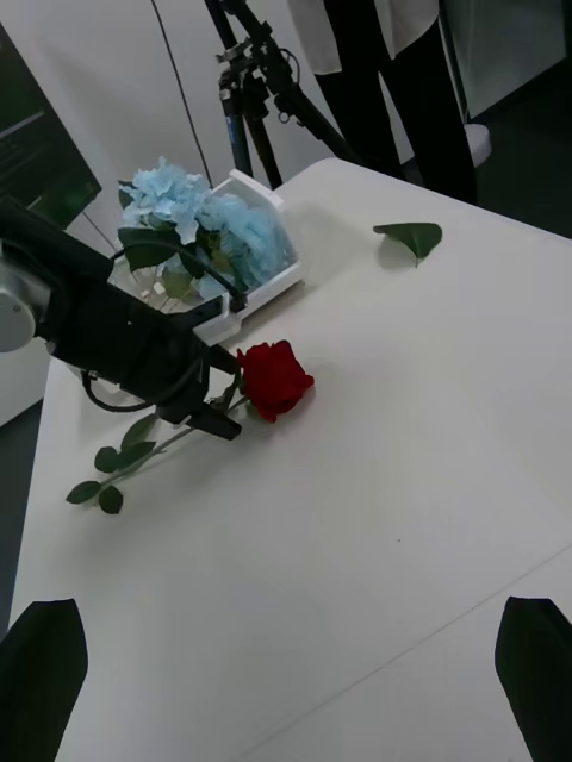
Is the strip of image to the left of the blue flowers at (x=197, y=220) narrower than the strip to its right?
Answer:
yes
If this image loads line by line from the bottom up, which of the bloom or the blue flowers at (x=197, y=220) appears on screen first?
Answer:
the bloom
